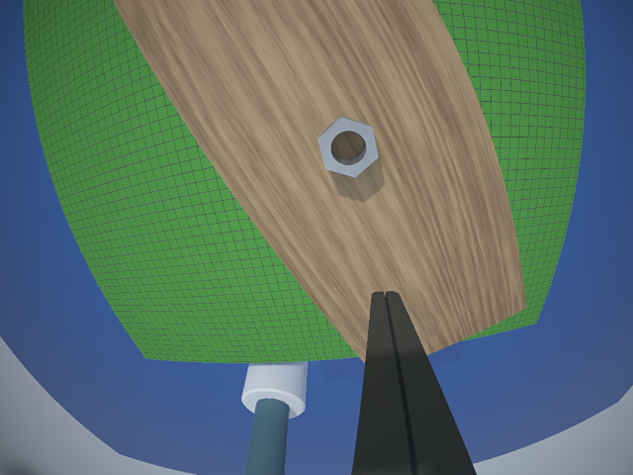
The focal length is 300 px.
Need depth of the spot at (537, 26) from the camera. Measure in millimeters. Answer: About 151 millimeters
Please tell me the depth of the nut at (352, 162) as seen from the camera. Measure in millimeters. Answer: About 208 millimeters
In terms of depth, which comes first from the camera: the spot at (120, 371) or the spot at (161, 318)? Answer: The spot at (161, 318)
How far off is the spot at (116, 101) from whoever took this picture? Measure in millimeters. Answer: About 200 millimeters
How far is the spot at (329, 175) from where the picture was taken? Measure in millimeters. Answer: About 229 millimeters
